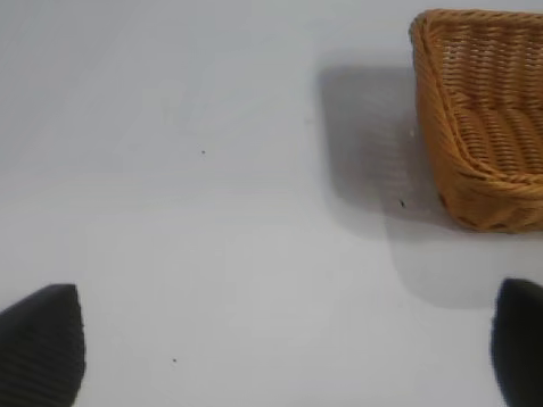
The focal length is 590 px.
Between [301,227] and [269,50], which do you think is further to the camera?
[269,50]

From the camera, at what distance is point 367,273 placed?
1.339 feet

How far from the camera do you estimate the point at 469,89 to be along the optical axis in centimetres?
51.7

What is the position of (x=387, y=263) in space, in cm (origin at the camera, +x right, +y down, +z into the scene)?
(8.2, 4.2, 41.4)

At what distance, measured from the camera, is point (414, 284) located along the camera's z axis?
404 millimetres

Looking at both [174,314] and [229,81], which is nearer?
[174,314]

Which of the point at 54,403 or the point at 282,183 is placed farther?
the point at 282,183

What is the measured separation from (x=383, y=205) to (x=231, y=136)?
5.35 inches

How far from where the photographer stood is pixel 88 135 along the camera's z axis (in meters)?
0.477

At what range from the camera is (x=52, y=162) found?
0.457 meters

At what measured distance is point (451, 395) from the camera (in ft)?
1.167

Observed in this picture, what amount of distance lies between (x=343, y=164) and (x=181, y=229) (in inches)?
5.53

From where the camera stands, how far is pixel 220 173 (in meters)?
0.460

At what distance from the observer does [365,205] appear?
447 millimetres

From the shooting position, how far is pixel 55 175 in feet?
1.474

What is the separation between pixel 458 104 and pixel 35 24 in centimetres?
39.7

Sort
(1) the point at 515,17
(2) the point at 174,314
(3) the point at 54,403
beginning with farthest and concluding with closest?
1. (1) the point at 515,17
2. (2) the point at 174,314
3. (3) the point at 54,403

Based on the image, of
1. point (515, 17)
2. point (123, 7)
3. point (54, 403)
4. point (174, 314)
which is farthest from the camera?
point (123, 7)

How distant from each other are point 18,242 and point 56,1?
28.9 centimetres

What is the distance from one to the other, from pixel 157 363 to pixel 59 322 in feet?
0.853

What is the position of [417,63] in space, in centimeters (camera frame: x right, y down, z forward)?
(11.2, -10.8, 44.8)

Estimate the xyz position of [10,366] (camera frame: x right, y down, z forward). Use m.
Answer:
(-0.042, 0.026, 0.097)

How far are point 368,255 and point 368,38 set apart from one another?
26.1 centimetres
